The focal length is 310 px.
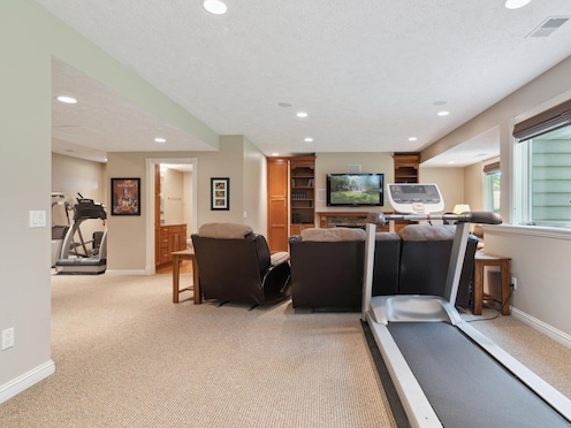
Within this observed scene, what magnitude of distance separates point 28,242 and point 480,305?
13.0 ft

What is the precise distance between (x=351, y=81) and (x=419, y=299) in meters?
2.28

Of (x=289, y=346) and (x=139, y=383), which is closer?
(x=139, y=383)

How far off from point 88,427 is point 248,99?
3.32 meters

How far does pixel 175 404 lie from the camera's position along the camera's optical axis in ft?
6.13

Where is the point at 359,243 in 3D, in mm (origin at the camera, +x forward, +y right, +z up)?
(3048, 763, -296)

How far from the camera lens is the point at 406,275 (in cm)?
309

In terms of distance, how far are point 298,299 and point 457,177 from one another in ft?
19.5

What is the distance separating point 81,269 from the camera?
6041 mm

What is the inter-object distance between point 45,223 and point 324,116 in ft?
11.2

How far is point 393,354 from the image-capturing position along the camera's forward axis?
1927 mm

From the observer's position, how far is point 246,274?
3.50 m

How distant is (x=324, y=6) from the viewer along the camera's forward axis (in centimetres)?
203

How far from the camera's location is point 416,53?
2.54 metres

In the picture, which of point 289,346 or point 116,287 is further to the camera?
point 116,287

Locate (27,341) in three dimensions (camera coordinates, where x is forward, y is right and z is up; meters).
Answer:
(2.12, -1.60, -0.80)

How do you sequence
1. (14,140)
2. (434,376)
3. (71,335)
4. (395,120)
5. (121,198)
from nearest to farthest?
(434,376)
(14,140)
(71,335)
(395,120)
(121,198)

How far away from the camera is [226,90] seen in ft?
11.7

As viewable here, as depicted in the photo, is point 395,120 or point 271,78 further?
point 395,120

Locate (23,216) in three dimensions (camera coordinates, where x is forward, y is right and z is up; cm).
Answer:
(209, -160, -2)

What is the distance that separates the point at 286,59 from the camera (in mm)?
2771

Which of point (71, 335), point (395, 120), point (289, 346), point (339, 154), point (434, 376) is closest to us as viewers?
point (434, 376)

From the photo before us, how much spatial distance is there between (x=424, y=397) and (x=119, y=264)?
5890 mm
